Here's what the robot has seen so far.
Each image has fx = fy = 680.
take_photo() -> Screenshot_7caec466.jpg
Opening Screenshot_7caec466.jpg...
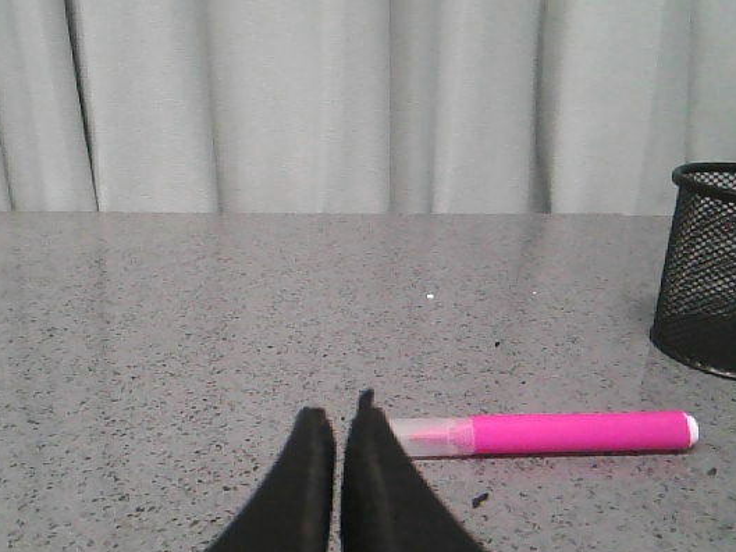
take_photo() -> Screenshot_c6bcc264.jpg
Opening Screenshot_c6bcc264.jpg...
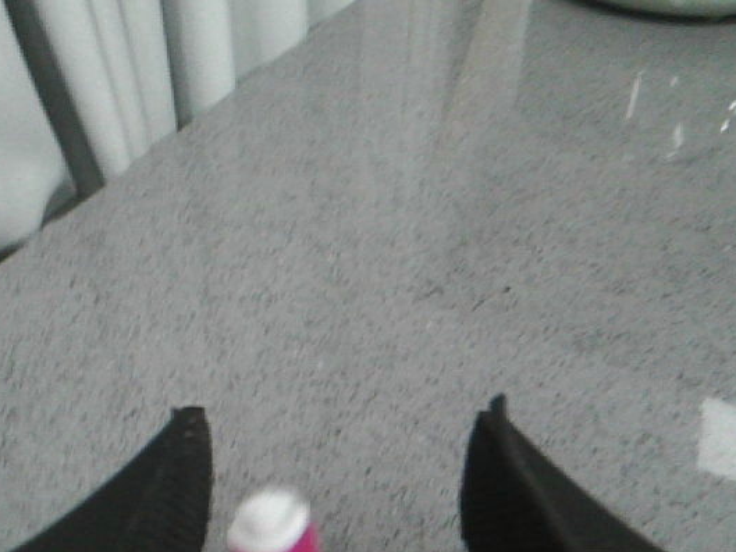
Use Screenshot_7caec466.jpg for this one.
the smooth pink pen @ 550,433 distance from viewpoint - 28.6 cm
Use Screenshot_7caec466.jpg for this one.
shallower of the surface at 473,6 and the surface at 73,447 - the surface at 73,447
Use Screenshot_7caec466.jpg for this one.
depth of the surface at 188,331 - 38.7 cm
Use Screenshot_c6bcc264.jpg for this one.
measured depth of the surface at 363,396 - 30.5 cm
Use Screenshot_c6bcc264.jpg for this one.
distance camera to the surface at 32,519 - 25.7 cm
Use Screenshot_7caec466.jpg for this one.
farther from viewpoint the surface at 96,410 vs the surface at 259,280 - the surface at 259,280
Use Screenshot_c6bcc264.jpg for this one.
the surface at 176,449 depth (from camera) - 9.3 cm
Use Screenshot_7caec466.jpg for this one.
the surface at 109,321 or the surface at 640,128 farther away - the surface at 640,128
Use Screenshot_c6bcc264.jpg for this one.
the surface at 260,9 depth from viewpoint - 56.8 cm
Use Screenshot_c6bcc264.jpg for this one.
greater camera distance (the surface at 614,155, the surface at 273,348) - the surface at 614,155
